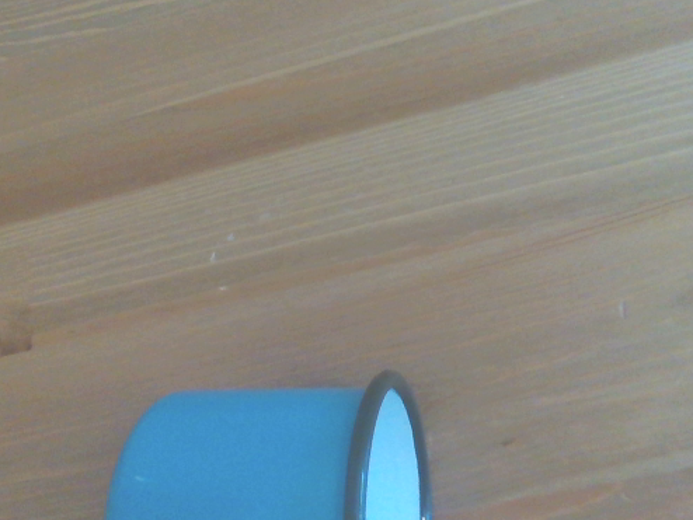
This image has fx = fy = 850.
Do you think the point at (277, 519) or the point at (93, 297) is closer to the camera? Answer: the point at (277, 519)
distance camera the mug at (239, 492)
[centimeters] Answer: 23.7 centimeters
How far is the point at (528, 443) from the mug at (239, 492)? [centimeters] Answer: 11.3 centimeters
